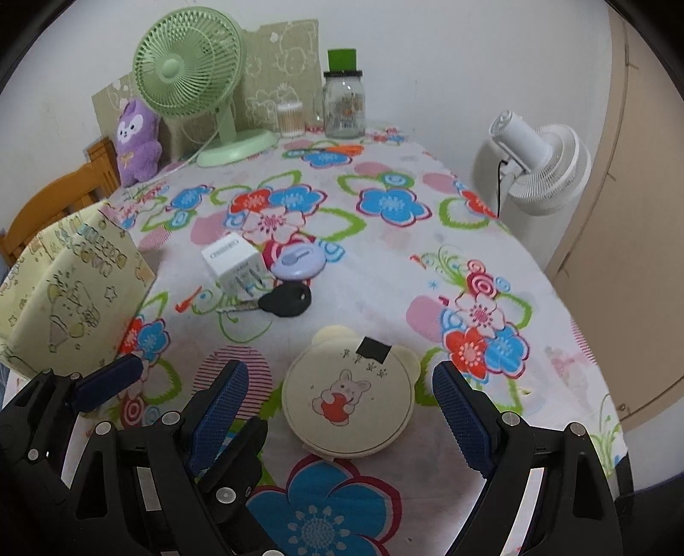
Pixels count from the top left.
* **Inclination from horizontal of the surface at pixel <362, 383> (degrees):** 1 degree
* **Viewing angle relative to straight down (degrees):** 44 degrees
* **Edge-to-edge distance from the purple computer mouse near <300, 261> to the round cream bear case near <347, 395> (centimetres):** 5.2 cm
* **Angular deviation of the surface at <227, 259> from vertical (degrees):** 89 degrees
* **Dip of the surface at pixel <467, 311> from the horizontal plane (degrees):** 0 degrees
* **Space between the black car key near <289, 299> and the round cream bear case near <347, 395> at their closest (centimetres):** 2.6 cm
